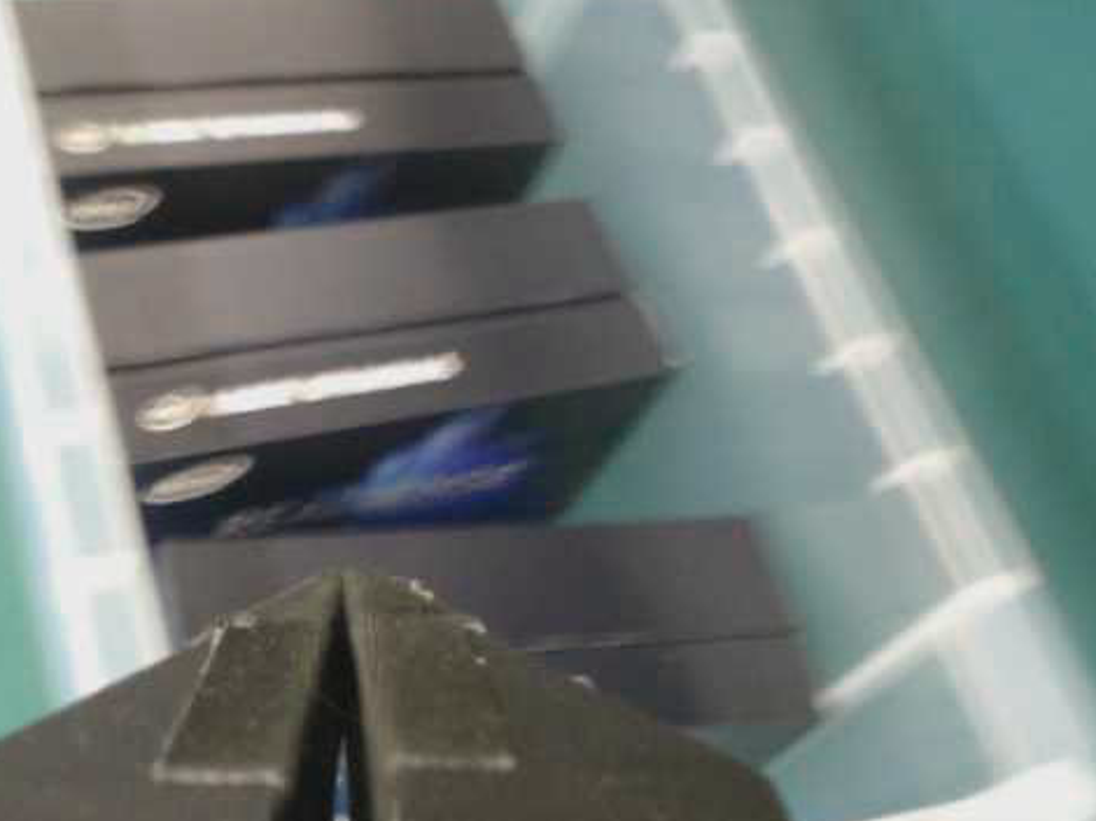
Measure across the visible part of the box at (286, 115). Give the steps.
Real size ≈ 13.3 cm
Opposite edges: (45, 122), (544, 109)
Apparent size = √((544 − 45)² + (122 − 109)²) = 499 px
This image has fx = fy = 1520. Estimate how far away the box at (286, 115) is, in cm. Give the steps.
Depth = focal length × real size / apparent size = 1520 × 13.3 / 499 = 40.5 cm
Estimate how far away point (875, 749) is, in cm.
34.3
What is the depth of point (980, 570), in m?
0.32
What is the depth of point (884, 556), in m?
0.33
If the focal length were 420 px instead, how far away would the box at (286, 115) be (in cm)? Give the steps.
Depth = focal length × real size / apparent size = 420 × 13.3 / 499 = 11.2 cm
